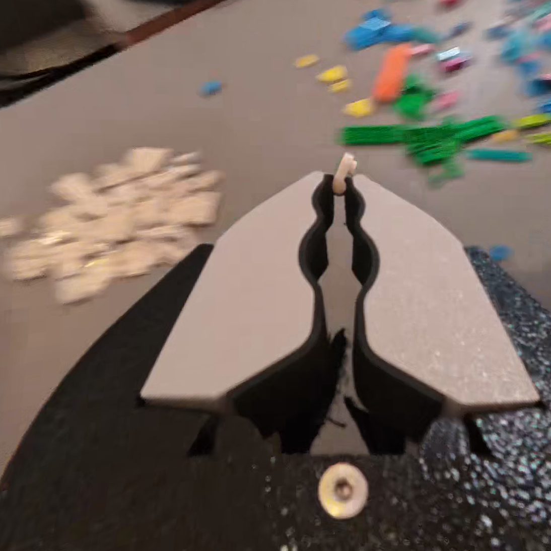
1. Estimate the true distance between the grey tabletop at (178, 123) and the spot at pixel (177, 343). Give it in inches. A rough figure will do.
12 inches
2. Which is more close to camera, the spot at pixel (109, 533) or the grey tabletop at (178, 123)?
the spot at pixel (109, 533)
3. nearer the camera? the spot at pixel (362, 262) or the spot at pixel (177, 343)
the spot at pixel (177, 343)
